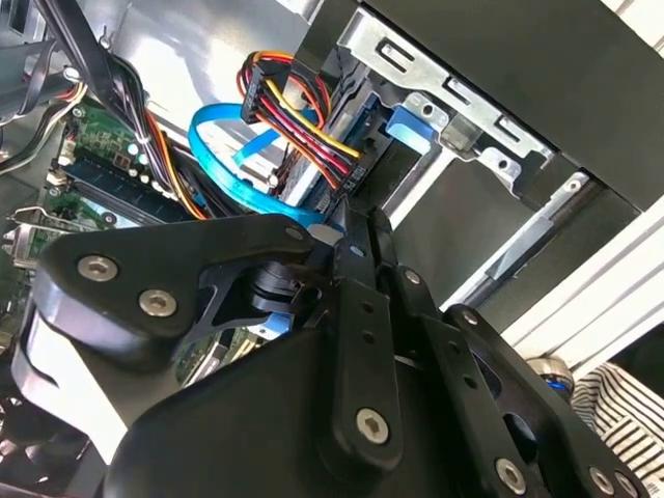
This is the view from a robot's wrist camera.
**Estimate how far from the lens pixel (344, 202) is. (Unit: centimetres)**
Pixel (344, 202) sits about 15.7 cm away.

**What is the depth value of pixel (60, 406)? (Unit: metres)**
It's roughly 0.076 m from the lens.

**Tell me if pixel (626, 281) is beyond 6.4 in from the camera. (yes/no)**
yes

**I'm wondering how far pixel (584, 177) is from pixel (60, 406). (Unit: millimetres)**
Straight line: 166 mm.

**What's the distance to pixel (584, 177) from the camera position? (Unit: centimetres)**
That's 14.5 cm.

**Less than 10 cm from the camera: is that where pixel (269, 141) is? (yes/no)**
no

